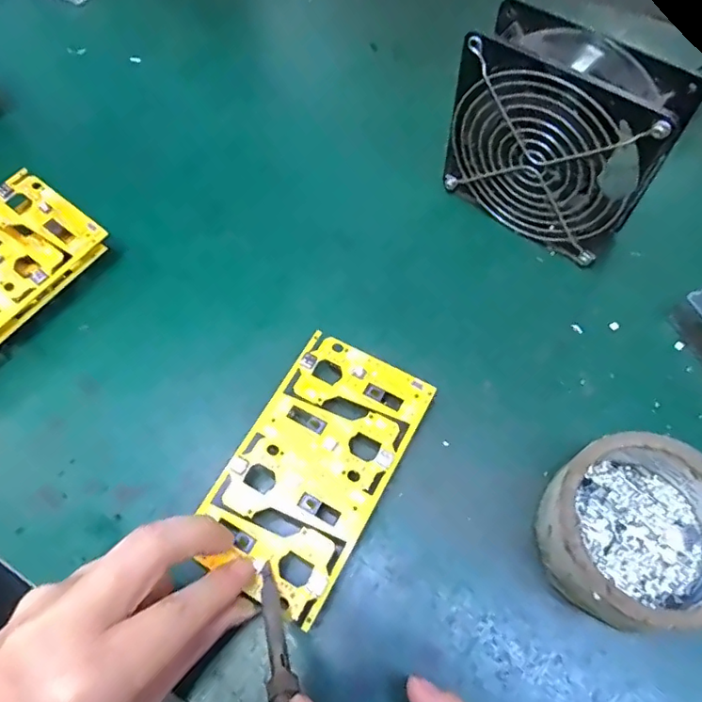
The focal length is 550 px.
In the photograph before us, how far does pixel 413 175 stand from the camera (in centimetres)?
41.6

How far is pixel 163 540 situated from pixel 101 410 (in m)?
0.140

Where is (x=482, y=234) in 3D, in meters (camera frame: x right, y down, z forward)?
(0.091, -0.080, 0.377)

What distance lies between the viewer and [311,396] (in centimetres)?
30.9

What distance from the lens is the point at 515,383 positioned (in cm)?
32.6

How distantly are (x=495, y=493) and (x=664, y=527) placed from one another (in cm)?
8.4

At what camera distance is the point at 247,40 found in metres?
0.472

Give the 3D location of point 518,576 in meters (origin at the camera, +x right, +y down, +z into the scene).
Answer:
(0.086, 0.116, 0.281)

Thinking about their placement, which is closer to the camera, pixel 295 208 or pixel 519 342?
pixel 519 342

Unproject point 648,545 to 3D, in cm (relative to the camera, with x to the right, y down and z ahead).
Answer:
(14.9, 9.7, 27.4)

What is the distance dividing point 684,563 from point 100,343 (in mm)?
355

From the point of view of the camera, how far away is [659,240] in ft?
1.193

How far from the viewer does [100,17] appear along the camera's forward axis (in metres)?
0.495

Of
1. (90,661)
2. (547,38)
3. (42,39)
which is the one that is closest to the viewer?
(90,661)

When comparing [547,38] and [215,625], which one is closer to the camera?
[215,625]

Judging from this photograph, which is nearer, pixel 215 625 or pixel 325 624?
pixel 215 625

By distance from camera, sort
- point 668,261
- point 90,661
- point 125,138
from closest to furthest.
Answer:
point 90,661 → point 668,261 → point 125,138

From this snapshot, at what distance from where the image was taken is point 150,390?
33.8 cm

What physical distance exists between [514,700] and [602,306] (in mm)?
228

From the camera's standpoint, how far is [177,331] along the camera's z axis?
1.161ft

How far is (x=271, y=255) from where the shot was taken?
0.375 m

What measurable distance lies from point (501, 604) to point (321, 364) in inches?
6.19

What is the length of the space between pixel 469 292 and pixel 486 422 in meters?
0.090
